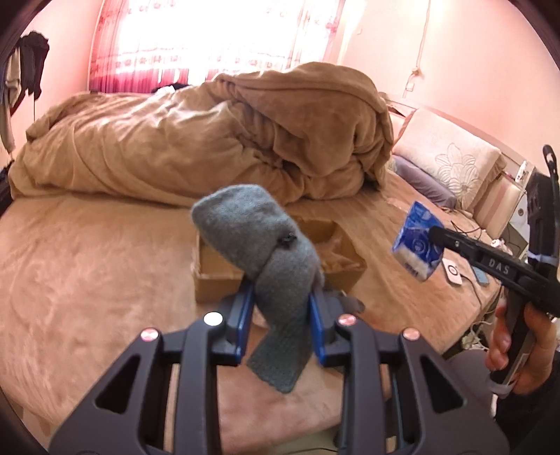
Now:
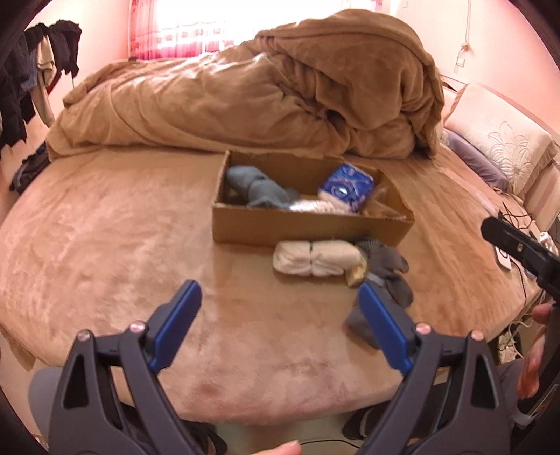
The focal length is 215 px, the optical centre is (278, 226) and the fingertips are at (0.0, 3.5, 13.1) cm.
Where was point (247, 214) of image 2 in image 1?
[229, 282]
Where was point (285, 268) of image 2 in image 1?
[264, 323]
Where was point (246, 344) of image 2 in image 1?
[243, 388]
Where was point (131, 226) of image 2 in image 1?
[113, 290]
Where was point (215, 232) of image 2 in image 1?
[197, 296]
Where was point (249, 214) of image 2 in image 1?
[230, 282]
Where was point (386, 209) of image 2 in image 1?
[341, 258]
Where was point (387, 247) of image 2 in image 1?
[345, 295]
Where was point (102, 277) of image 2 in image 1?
[98, 343]
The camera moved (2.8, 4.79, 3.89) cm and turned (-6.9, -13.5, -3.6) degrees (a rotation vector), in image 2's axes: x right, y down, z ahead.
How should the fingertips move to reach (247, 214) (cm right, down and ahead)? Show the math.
Match in image 1: (229, 282)
Lens distortion: too large to triangulate
Estimated depth: about 21.8 cm
Right of the camera = (x - centre x) * depth / focal length = (247 - 278) * 21.8 / 215 = -3.1 cm
Down from the camera = (y - centre y) * depth / focal length = (214 - 226) * 21.8 / 215 = -1.2 cm
From the fingertips = (right, down, depth) - fingertips = (-3.1, -1.2, 21.8) - (0.0, 3.5, 13.1) = (-3.1, -4.7, 8.7) cm
Between the fingers? no
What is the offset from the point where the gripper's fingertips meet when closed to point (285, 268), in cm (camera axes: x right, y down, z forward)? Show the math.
Match in image 1: (264, 323)
Lens distortion: too large to triangulate
Estimated depth: about 22.0 cm
Right of the camera = (x - centre x) * depth / focal length = (285 - 278) * 22.0 / 215 = 0.7 cm
Down from the camera = (y - centre y) * depth / focal length = (268 - 226) * 22.0 / 215 = 4.3 cm
From the fingertips = (right, down, depth) - fingertips = (0.7, 4.3, 22.0) - (0.0, 3.5, 13.1) = (0.7, 0.8, 8.9) cm
Between the fingers? no
